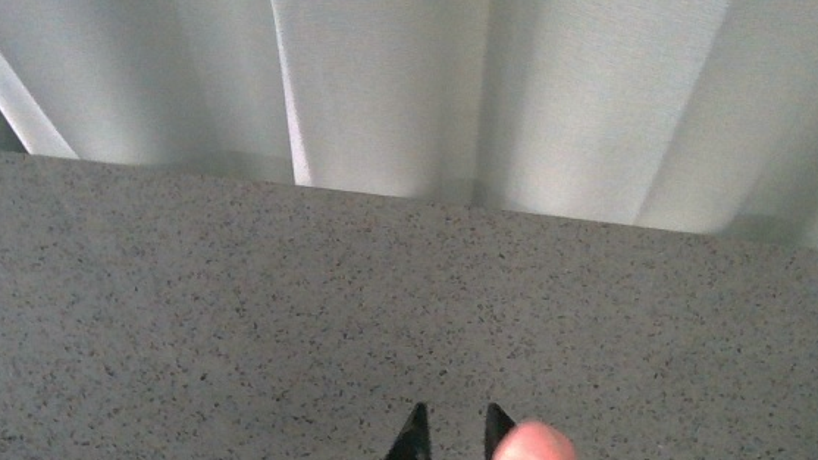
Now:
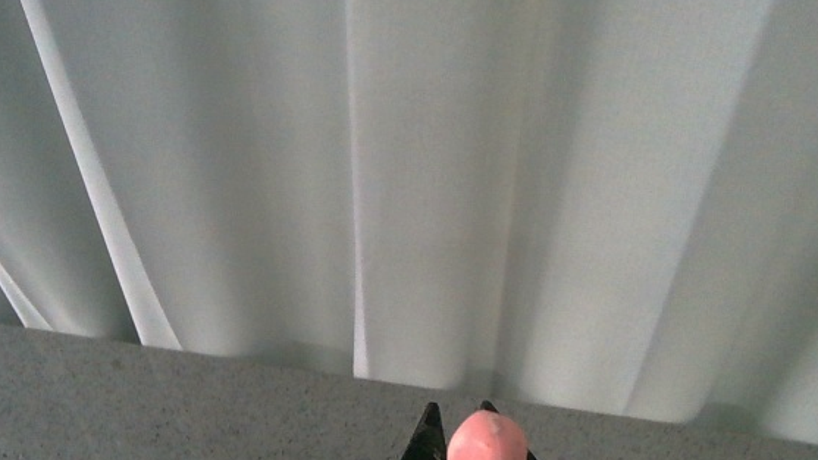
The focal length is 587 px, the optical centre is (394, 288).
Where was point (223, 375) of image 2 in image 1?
[129, 186]
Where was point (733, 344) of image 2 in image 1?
[794, 120]
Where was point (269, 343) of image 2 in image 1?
[188, 147]
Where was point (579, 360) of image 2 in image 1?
[582, 148]
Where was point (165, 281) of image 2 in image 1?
[22, 51]
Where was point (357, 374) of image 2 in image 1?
[298, 180]
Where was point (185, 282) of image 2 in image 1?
[52, 53]
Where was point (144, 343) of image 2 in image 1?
[30, 151]
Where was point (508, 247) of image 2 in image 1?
out of view
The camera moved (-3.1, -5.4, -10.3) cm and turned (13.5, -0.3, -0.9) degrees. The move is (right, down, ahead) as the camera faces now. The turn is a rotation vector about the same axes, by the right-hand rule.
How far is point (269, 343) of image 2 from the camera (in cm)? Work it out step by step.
Same point in image 1: (188, 147)
Lens distortion: small
With the camera's turn undone = (188, 147) rotated by (-13.5, 0.3, 0.9) degrees = (198, 285)
Disparity in x = 198 - 269 = -71 px
Pixels from centre = 198 - 394 = -196 px
Depth = (focal length × move right - pixels from centre × move ahead) / disparity = (587 × (-3.1) - (-196) × (-10.3)) / (-71) = (-1819.7 - 2018.8) / (-71) = -3838.5 / (-71) = 54.1 cm
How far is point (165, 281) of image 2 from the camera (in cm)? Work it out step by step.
Same point in image 1: (22, 51)
Lens distortion: small
With the camera's turn undone = (22, 51) rotated by (-13.5, 0.3, 0.9) degrees = (52, 196)
Disparity in x = 52 - 165 = -113 px
Pixels from centre = 52 - 394 = -342 px
Depth = (focal length × move right - pixels from centre × move ahead) / disparity = (587 × (-3.1) - (-342) × (-10.3)) / (-113) = (-1819.7 - 3522.6) / (-113) = -5342.3 / (-113) = 47.3 cm
